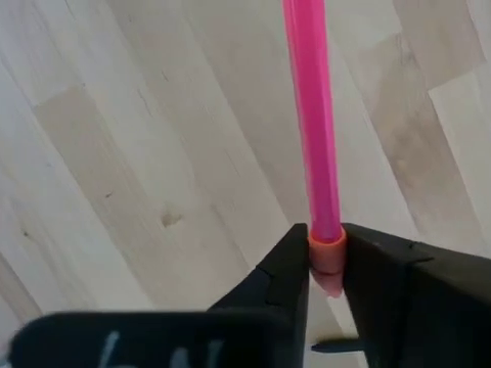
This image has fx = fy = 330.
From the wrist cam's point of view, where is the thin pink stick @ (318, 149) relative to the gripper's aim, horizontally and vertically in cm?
Left 0.5 cm, then up 3.6 cm
